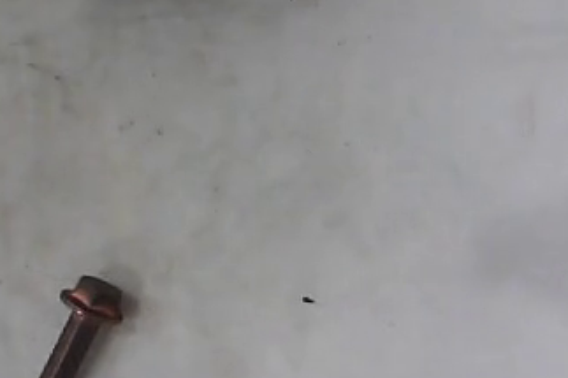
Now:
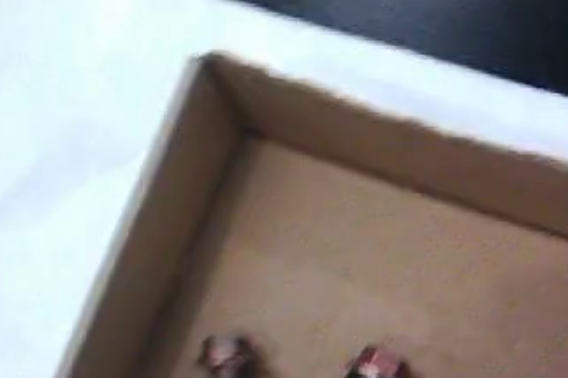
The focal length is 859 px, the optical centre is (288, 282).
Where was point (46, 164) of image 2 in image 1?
out of view
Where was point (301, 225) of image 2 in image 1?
out of view
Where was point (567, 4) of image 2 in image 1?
out of view
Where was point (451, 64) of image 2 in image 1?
out of view
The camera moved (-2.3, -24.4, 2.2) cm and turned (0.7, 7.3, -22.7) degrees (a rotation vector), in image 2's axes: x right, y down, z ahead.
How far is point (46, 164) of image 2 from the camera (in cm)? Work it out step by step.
Same point in image 1: out of view, so can't triangulate
Depth by eye: about 26.8 cm
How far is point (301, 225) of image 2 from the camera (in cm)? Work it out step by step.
Same point in image 1: out of view, so can't triangulate
Depth by eye: about 26.3 cm
